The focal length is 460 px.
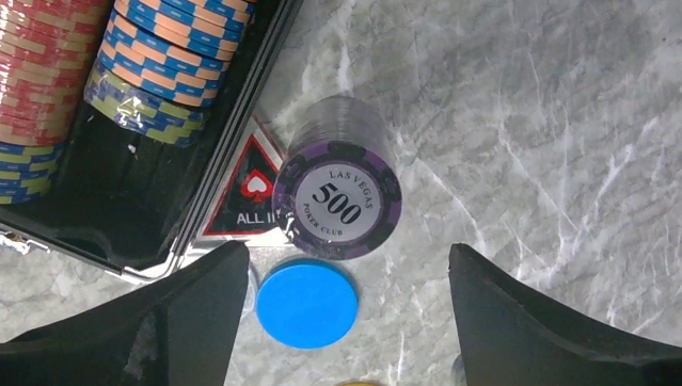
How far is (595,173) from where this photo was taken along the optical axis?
0.683 ft

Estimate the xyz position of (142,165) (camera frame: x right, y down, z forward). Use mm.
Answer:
(-84, -12, 201)

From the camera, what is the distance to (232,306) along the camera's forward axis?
13.3 cm

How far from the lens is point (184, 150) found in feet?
0.604

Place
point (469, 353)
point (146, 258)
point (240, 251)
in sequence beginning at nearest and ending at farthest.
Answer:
point (469, 353)
point (240, 251)
point (146, 258)

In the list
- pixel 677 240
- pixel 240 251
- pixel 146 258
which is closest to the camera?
pixel 240 251

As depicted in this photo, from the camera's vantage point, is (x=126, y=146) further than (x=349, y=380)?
No

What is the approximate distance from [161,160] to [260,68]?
0.070 metres

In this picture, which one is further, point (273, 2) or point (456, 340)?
point (456, 340)

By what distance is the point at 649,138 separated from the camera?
201mm

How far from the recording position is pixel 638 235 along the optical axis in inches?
8.64

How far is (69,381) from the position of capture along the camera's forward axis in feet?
0.204

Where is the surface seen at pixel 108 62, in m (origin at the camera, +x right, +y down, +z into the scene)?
(-0.074, -0.042, 0.150)

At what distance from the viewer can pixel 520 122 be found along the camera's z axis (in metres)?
0.200

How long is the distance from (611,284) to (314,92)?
0.178 m

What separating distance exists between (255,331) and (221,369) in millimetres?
122

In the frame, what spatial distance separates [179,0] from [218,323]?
0.094m

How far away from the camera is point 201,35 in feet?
0.478

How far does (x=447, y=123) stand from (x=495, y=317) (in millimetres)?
122

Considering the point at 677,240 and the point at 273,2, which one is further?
the point at 677,240

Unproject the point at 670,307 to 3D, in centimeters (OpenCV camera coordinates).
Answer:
(17.5, 6.1, 23.5)

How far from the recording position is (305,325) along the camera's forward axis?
234 millimetres

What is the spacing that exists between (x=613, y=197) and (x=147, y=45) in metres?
0.206
